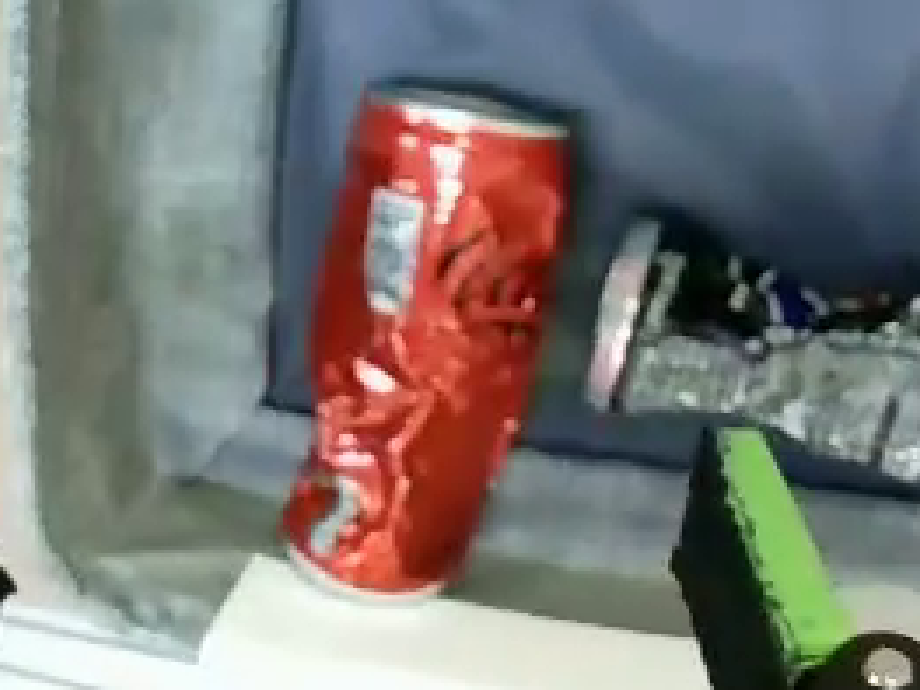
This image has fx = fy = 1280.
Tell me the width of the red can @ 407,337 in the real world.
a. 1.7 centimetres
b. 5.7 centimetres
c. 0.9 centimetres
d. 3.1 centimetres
b
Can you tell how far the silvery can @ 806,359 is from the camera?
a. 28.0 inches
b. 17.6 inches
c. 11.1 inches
c
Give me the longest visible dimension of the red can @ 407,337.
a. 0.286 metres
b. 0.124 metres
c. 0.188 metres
b
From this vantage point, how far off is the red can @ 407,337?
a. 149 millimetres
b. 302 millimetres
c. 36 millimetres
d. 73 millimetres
b
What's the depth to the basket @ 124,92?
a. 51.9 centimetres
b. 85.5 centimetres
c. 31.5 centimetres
c
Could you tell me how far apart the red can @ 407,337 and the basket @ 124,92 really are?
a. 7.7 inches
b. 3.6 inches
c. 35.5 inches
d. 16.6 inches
b
